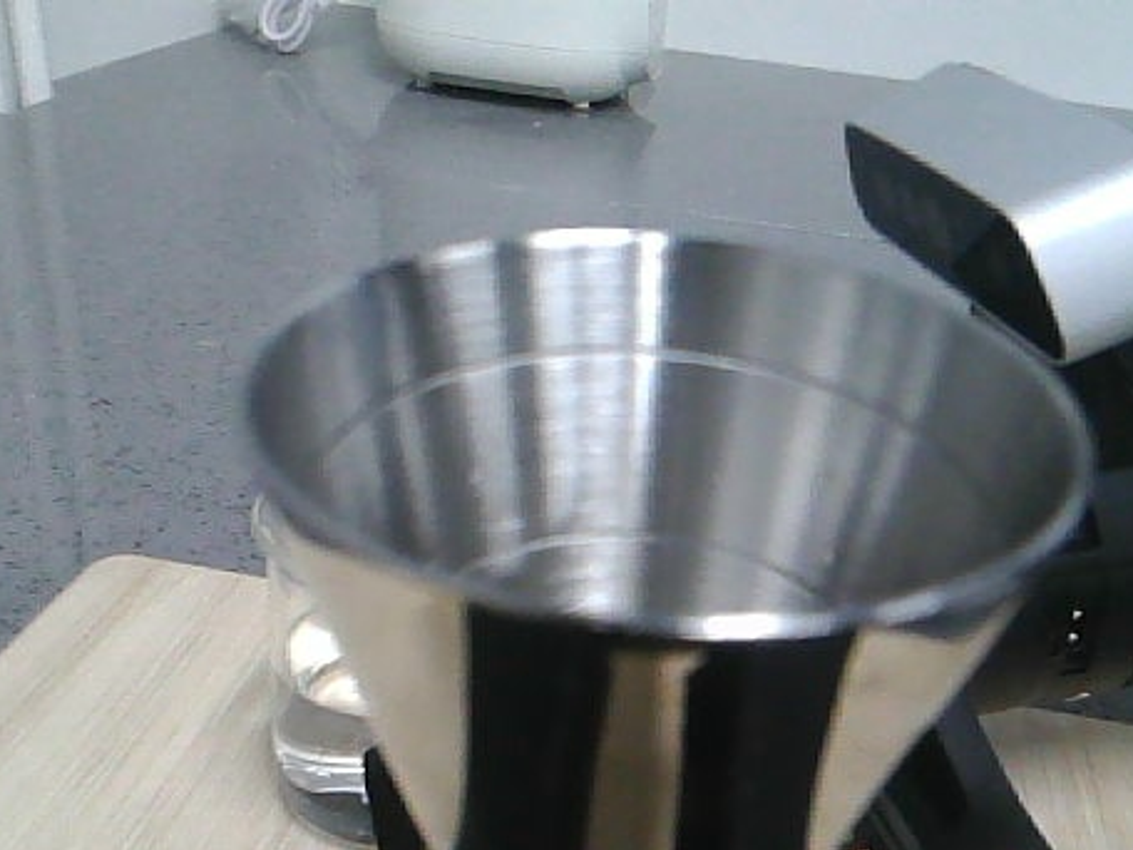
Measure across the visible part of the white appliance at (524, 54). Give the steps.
True span ≈ 19.7 cm
Edge pixels: (388, 54), (659, 54)
Span in pixels = 659 − 388 = 271 px
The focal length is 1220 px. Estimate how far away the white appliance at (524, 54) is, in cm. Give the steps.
Distance = focal length × true span ÷ span in pixels = 1220 × 19.7 ÷ 271 = 88.7 cm
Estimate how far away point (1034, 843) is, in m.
0.172
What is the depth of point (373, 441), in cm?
9.5
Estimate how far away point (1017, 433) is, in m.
0.089
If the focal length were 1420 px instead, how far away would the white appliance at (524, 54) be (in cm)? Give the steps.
Distance = focal length × true span ÷ span in pixels = 1420 × 19.7 ÷ 271 = 103.2 cm
